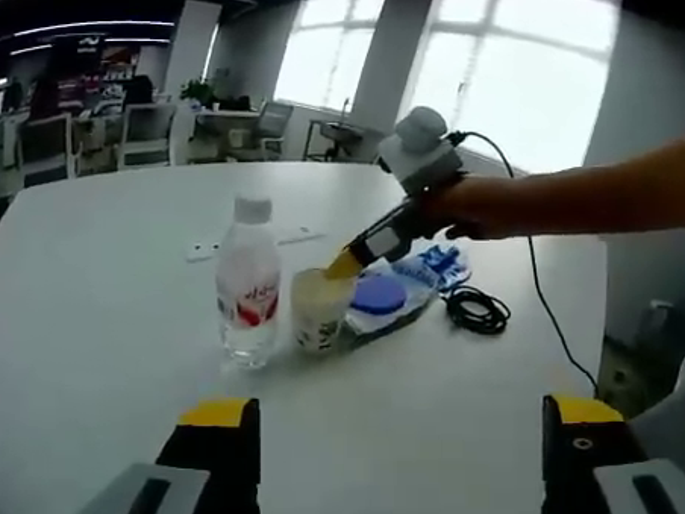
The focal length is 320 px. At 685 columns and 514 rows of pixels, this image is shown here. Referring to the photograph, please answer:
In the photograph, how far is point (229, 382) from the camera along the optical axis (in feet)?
0.949

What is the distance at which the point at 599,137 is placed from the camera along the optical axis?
62.73 inches

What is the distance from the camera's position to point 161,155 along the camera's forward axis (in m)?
2.145

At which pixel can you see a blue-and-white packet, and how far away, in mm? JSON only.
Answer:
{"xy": [397, 291], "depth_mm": 476}

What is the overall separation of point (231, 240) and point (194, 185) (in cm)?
62.7

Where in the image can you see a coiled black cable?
[479,311]

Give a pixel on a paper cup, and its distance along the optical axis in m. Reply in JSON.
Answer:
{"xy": [320, 311], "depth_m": 0.314}

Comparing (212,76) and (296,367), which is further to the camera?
(212,76)

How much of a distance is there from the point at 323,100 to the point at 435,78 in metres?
1.569

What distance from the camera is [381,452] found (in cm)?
24.7

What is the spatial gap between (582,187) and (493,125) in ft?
8.215

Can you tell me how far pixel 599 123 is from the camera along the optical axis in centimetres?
156.8

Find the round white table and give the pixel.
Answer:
(90, 340)

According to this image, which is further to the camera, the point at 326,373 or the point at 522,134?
the point at 522,134

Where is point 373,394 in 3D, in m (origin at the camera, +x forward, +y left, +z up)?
(0.310, -0.028, -0.144)

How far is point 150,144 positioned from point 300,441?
8.210 feet

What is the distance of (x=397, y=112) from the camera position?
111.69 inches

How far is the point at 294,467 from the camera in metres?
0.221

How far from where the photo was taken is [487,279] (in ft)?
2.013

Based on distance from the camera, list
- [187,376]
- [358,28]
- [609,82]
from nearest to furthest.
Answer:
[187,376], [609,82], [358,28]

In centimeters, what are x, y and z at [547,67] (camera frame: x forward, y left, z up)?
(179.0, -152.8, 152.9)

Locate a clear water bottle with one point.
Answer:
(249, 284)
